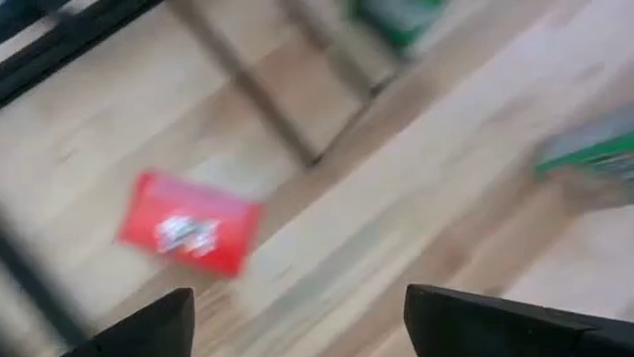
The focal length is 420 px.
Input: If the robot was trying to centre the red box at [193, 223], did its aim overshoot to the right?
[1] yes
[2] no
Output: [1]
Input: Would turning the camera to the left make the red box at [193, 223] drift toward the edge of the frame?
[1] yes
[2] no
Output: [2]
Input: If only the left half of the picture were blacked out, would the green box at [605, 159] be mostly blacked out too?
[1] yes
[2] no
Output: [2]
